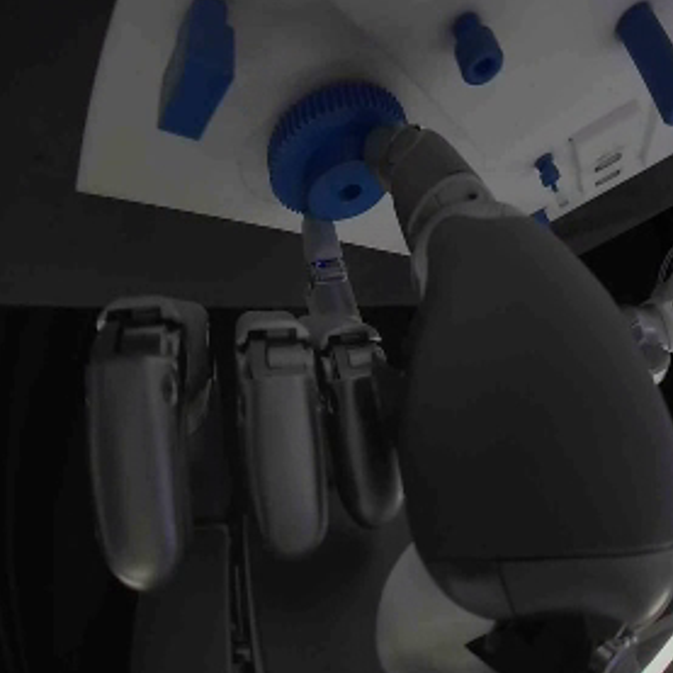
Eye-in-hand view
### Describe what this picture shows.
A dark robotic hand with metallic fingers is touching a blue toothed gear on a white board that also holds several other blue parts.

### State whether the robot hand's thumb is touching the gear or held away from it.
Touching the gear

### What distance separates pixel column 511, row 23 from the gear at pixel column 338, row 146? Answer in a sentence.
Pixel column 511, row 23 and the gear at pixel column 338, row 146 sit about 73 millimeters from each other.

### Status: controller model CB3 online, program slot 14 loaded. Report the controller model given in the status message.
The controller model is CB3.

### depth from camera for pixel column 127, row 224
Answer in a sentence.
As far as I can tell, pixel column 127, row 224 is 157 millimeters from the camera.

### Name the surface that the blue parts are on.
They are on a white board.

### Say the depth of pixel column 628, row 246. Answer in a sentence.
The camera depth at pixel column 628, row 246 is 811 millimeters.

